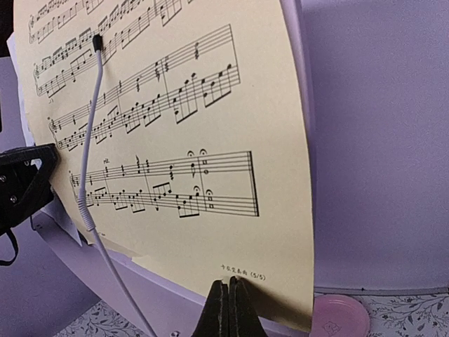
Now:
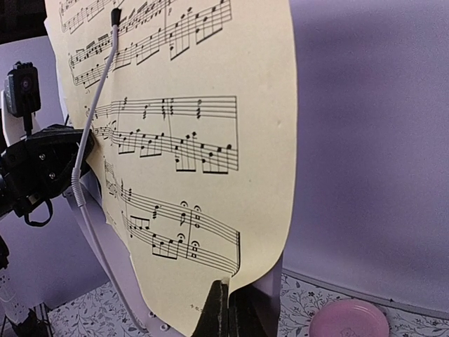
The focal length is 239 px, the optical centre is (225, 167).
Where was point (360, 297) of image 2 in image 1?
[332, 292]
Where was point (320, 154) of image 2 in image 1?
hidden
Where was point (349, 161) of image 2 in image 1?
hidden
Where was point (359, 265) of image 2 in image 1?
[326, 262]
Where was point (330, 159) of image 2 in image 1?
hidden
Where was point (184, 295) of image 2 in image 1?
hidden
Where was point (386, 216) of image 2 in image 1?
[345, 213]
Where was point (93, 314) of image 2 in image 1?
out of view
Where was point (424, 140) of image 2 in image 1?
[372, 139]
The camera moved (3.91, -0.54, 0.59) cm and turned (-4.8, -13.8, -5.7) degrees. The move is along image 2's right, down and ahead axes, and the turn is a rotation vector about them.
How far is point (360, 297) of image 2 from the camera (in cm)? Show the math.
In image 1: (332, 292)
Lens distortion: too large to triangulate
Depth by eye ≈ 52.1 cm
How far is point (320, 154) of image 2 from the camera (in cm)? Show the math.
In image 1: hidden, so can't triangulate
Depth by eye ≈ 53.4 cm
